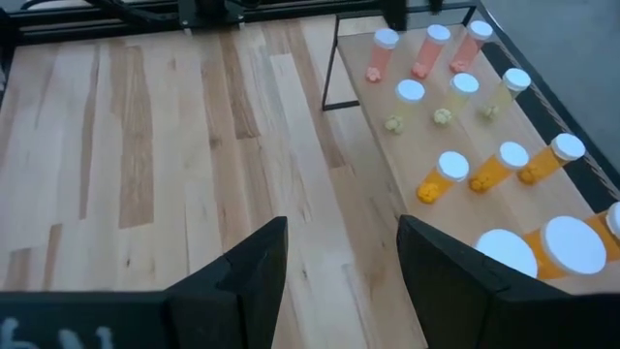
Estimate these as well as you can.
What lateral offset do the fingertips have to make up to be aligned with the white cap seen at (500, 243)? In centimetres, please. 12.6 centimetres to the right
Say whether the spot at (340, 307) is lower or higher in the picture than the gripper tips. lower
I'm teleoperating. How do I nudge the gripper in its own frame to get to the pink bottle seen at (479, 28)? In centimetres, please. 18.2 centimetres to the right, 8.9 centimetres up, 30.4 centimetres forward
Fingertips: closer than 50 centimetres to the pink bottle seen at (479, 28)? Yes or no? yes
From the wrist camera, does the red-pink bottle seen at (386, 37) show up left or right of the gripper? right
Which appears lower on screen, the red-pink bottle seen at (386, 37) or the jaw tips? the jaw tips
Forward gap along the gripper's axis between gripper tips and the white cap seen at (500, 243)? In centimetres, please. 10.1 centimetres
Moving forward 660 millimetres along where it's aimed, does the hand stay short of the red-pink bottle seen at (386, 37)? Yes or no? no
